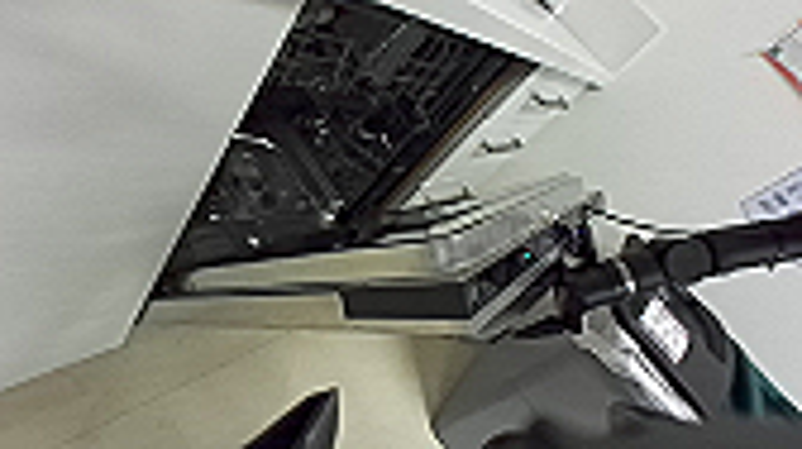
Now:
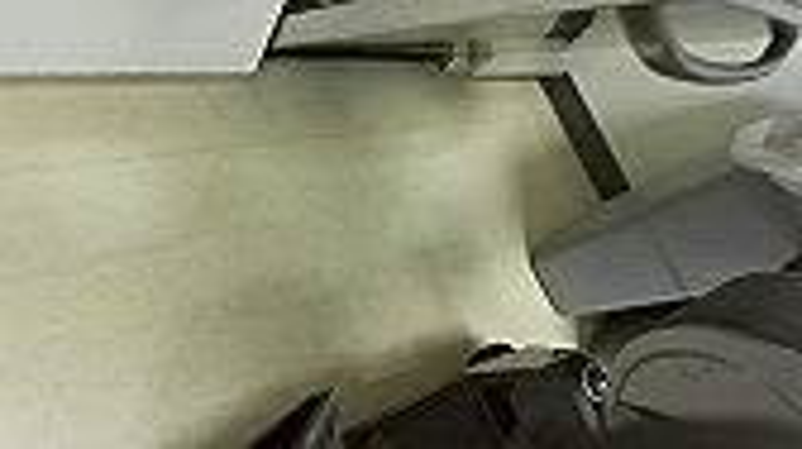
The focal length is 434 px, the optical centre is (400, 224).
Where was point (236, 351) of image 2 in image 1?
out of view
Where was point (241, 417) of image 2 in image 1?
out of view
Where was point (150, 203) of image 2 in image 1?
out of view
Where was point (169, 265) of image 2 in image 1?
out of view
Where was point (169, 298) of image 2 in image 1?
out of view
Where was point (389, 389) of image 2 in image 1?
out of view
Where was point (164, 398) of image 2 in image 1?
out of view
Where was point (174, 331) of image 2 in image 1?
out of view
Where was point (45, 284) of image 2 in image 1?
out of view
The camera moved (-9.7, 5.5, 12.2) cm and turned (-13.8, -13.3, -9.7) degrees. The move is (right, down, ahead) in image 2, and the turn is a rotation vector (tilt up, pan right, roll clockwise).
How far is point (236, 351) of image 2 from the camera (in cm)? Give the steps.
Match in image 1: out of view, so can't triangulate
Depth: about 71.2 cm
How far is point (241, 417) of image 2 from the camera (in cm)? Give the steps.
Match in image 1: out of view, so can't triangulate
Depth: about 68.3 cm
